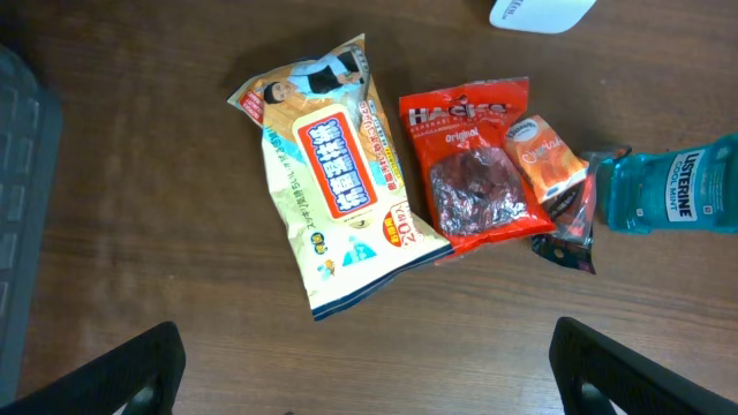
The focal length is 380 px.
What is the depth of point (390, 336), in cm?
35.1
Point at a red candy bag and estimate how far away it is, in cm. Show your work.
Location: (459, 119)
Opposite edges: (461, 85), (493, 241)
Apparent size = sqrt((493 - 461)^2 + (241 - 85)^2) = 159 px
Physical size: about 14.1 cm
Depth = focal length * physical size / apparent size = 380 * 14.1 / 159 = 33.7 cm
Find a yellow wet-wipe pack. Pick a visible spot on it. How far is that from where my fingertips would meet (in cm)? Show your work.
Where the fingertips would meet: pixel (365, 340), depth: about 9.5 cm
Yellow wet-wipe pack: pixel (360, 238), depth: about 32.9 cm
Ahead = object depth - fingertip depth = 32.9 - 9.5 = 23.4 cm
Right of the fingertips: about -0.7 cm
Down from the fingertips: about -0.7 cm
Straight-line distance = sqrt(ahead^2 + right^2 + down^2) = sqrt(23.4^2 + (-0.7)^2 + (-0.7)^2) = 23.4 cm
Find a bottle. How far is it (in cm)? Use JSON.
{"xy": [672, 191], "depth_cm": 30.2}
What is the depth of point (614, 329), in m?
0.374
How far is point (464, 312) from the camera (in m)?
0.360
